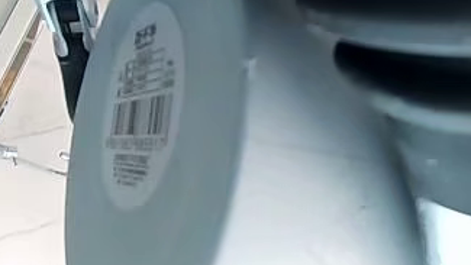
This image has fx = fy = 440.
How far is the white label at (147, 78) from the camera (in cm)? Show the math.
True size ≈ 4.2 cm
Endpoints: (129, 208), (159, 3)
Size in pixels = √((159 − 129)² + (208 − 3)²) = 207 px
Depth = focal length × true size / size in pixels = 440 × 4.2 / 207 = 8.9 cm
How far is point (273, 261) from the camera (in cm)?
6.9
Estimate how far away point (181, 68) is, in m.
0.080
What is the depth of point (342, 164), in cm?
7.3
